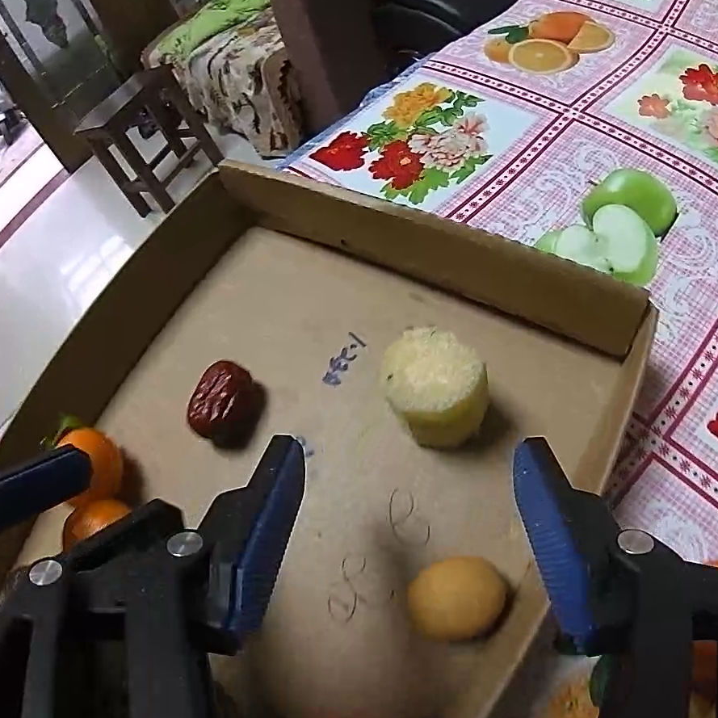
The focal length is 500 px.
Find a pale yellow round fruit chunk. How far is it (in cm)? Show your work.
Position in the image: (434, 377)
Endpoints: (397, 414), (477, 355)
Size in the image = √((477 − 397)² + (414 − 355)²) = 99 px
Actual size ≈ 2.9 cm
Depth = focal length × actual size / size in the image = 500 × 2.9 / 99 = 14.6 cm
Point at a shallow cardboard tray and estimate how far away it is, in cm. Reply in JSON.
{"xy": [269, 271], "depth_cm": 22.6}
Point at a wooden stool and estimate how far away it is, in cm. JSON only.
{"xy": [152, 89], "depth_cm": 146.6}
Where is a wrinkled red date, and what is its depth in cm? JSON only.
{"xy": [224, 406], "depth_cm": 17.1}
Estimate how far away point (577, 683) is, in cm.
11.3
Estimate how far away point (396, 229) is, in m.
0.185
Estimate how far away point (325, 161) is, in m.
0.270
